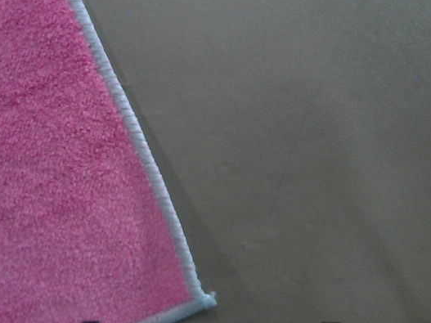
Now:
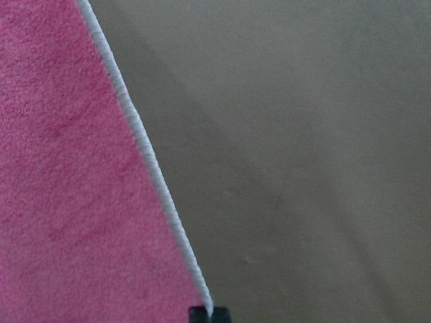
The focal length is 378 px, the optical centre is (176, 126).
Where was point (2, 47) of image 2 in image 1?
out of view
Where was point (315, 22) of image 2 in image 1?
out of view
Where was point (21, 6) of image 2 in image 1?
out of view
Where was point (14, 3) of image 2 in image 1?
out of view
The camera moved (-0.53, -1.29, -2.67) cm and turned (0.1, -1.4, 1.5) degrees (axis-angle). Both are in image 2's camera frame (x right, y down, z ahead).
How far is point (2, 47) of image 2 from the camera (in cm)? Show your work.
Match in image 1: out of view, so can't triangulate
Depth ≈ 21.5 cm
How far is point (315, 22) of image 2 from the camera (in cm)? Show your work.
Match in image 1: out of view, so can't triangulate
Depth ≈ 19.8 cm
